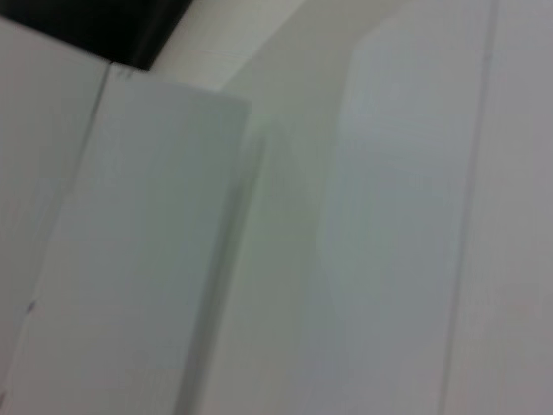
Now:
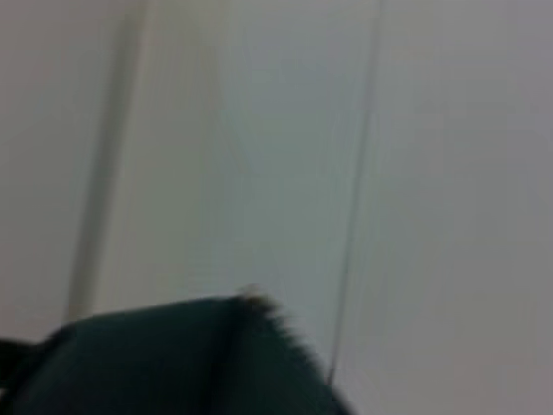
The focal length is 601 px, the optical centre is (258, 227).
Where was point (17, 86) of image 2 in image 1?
[135, 254]
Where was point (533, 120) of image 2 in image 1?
out of view
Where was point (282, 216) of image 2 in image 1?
[373, 405]
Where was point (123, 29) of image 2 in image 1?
[231, 199]
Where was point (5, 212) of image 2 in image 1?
[114, 372]
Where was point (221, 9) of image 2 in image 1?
[317, 189]
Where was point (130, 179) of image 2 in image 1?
[230, 341]
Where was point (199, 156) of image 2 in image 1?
[294, 327]
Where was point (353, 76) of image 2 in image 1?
[441, 266]
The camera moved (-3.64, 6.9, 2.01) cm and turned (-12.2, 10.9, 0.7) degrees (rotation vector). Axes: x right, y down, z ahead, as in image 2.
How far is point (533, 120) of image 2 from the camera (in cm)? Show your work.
Match in image 1: out of view, so can't triangulate
Depth ~ 54.1 cm
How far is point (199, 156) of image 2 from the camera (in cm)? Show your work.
Match in image 1: (294, 327)
Lens distortion: small
Without the rotation = (294, 327) rotated by (12.2, -10.9, -0.7) degrees = (179, 198)
Disparity in y = 198 - 156 = 42 px
Pixels from centre = 198 - 227 = -29 px
Depth = (focal length * move down - pixels from centre * move ahead) / disparity = (601 * 6.9 - (-29) * 2.01) / 42 = (4146.9 - (-58.29)) / 42 = 4205.19 / 42 = 100.1 cm
